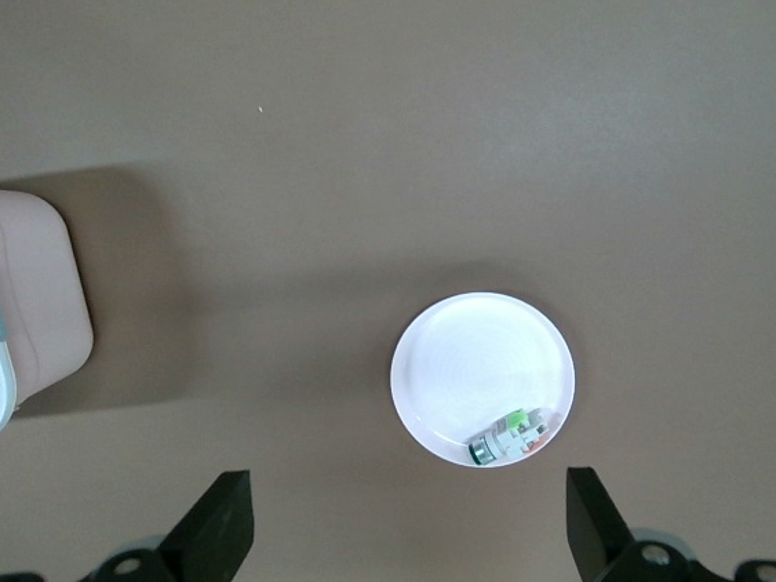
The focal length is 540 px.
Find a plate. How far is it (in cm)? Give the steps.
Location: (483, 357)
Edge pixels: (390, 379), (574, 379)
Size in pixels = 574 - 390 = 184 px
Actual size ≈ 18.5 cm
Distance = focal length × actual size / size in pixels = 540 × 18.5 / 184 = 54.3 cm
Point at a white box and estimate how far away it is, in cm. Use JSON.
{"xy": [47, 337], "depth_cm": 49.4}
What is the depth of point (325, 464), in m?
0.583
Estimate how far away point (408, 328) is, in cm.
53.2
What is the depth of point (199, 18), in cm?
51.2
